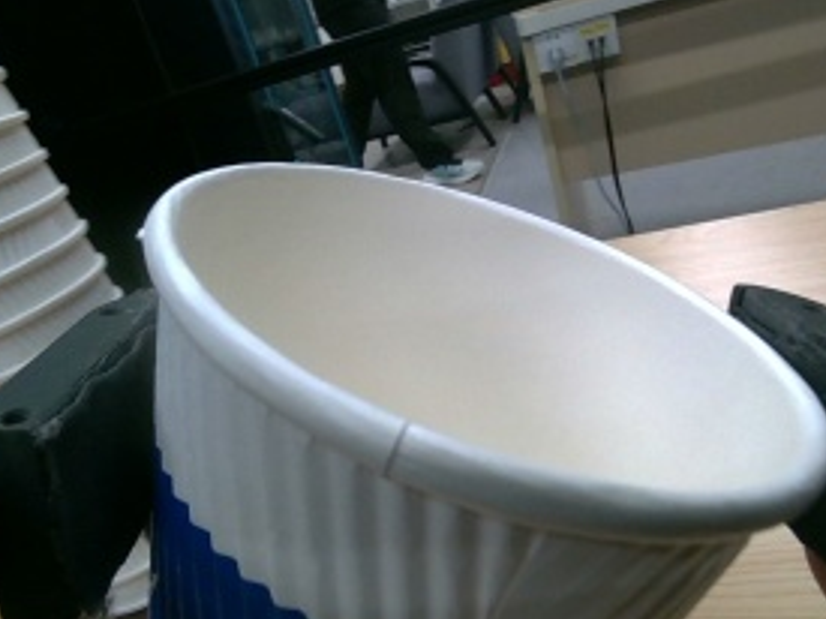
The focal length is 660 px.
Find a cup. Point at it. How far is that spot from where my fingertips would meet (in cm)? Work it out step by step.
Where the fingertips would meet: pixel (449, 322), depth ≈ 11.2 cm
Cup: pixel (482, 458), depth ≈ 4.9 cm
Forward = object depth - fingertip depth = 4.9 - 11.2 = -6.3 cm
Right of the fingertips ≈ -0.3 cm
Down from the fingertips ≈ 0.6 cm
Distance = sqrt(forward^2 + right^2 + down^2) = sqrt((-6.3)^2 + (-0.3)^2 + 0.6^2) = 6.3 cm
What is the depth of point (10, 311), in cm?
22.0
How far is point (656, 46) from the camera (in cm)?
135.6
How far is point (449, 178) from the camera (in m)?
3.017
